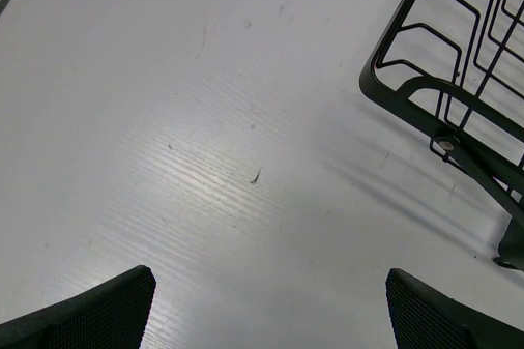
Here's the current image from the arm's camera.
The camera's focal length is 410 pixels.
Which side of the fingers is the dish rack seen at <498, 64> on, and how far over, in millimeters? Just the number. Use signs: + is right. 189
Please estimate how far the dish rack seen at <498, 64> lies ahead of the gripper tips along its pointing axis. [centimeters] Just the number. 25.3
